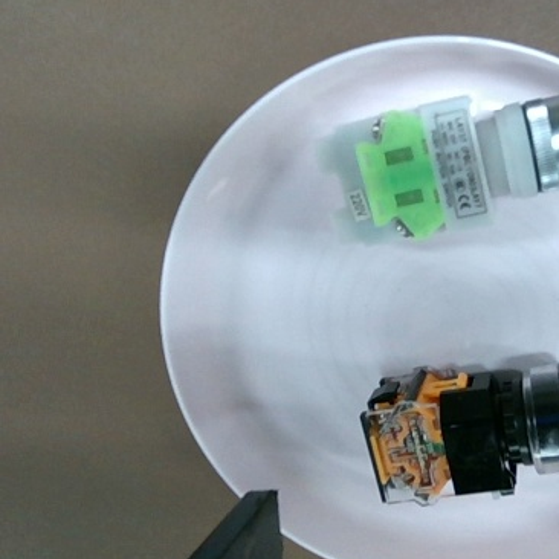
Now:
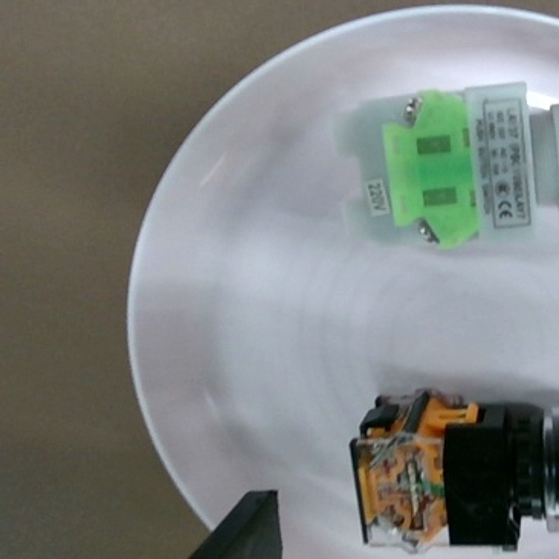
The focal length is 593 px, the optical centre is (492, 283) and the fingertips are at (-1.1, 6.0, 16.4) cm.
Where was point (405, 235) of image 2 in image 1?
[385, 234]
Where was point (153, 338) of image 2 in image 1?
[185, 348]
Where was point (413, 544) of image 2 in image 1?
[424, 498]
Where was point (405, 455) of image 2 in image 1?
[408, 421]
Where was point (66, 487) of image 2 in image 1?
[123, 489]
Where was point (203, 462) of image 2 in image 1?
[239, 452]
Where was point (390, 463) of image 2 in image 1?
[396, 429]
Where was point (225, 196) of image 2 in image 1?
[233, 220]
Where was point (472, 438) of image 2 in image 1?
[463, 400]
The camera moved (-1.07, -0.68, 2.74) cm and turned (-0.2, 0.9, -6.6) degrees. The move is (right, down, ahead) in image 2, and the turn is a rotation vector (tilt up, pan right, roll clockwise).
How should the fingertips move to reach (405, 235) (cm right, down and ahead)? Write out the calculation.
Match in image 1: (385, 234)
Lens distortion: small
With the camera's turn undone = (385, 234) rotated by (0.2, -0.9, 6.6) degrees = (382, 219)
Shift in x = 382 − 405 = -23 px
Pixels from centre = 382 − 492 = -110 px
Depth = (focal length × move right − pixels from centre × move ahead) ÷ shift = (593 × (-1.07) − (-110) × 2.74) ÷ (-23) = (-634.51 − (-301.4)) ÷ (-23) = -333.11 ÷ (-23) = 14.5 cm
Right of the camera = (x − centre x) × depth ÷ focal length = (405 − 492) × 14.5 ÷ 593 = -2.1 cm
Down from the camera = (y − centre y) × depth ÷ focal length = (235 − 283) × 14.5 ÷ 593 = -1.2 cm
Offset = (right, down, depth) − fingertips = (-2.1, -1.2, 14.5) − (-1.1, 6.0, 16.4) = (-1.0, -7.2, -1.9) cm
Would closing now pinch that exact spot? no
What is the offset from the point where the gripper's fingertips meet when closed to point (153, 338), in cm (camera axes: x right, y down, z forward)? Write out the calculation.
Match in image 1: (185, 348)
Lens distortion: small
With the camera's turn undone = (185, 348) rotated by (0.2, -0.9, 6.6) degrees = (168, 310)
Shift in y = 310 − 338 = -28 px
Pixels from centre = 310 − 283 = 27 px
Depth = (focal length × move down − pixels from centre × move ahead) ÷ shift = (593 × (-0.68) − 27 × 2.74) ÷ (-28) = (-403.24 − 73.98) ÷ (-28) = -477.22 ÷ (-28) = 17.0 cm
Right of the camera = (x − centre x) × depth ÷ focal length = (153 − 492) × 17.0 ÷ 593 = -9.7 cm
Down from the camera = (y − centre y) × depth ÷ focal length = (338 − 283) × 17.0 ÷ 593 = 1.6 cm
Offset = (right, down, depth) − fingertips = (-9.7, 1.6, 17.0) − (-1.1, 6.0, 16.4) = (-8.6, -4.4, 0.6) cm
Would closing now pinch that exact spot? no
